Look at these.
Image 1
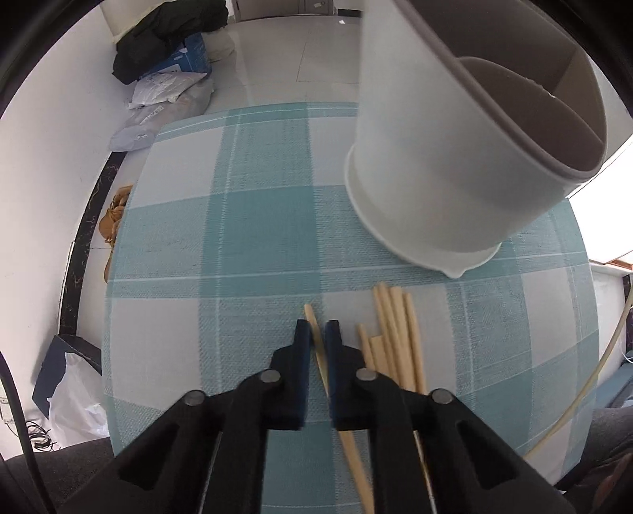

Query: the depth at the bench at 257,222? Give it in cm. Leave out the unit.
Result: 14
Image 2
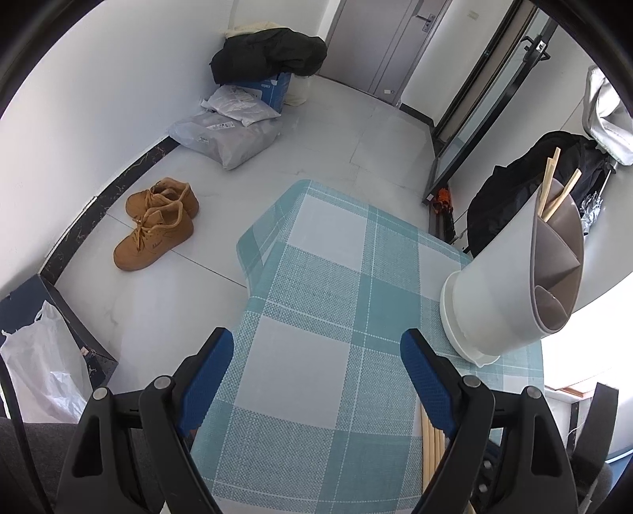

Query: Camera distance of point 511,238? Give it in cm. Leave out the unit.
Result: 15
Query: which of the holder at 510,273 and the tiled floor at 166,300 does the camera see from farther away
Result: tiled floor
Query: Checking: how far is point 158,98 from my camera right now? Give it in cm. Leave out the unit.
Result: 56
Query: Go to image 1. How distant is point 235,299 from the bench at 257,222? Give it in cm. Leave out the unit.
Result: 5
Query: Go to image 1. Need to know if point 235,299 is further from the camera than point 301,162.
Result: no
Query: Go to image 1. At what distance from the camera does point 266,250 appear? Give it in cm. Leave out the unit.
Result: 14
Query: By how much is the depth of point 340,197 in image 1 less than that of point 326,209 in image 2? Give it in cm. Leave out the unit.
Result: 11
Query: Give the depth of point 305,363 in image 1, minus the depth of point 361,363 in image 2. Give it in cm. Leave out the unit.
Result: -10
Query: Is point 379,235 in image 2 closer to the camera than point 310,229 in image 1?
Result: no
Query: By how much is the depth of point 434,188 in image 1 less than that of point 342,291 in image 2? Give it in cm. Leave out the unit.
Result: 13
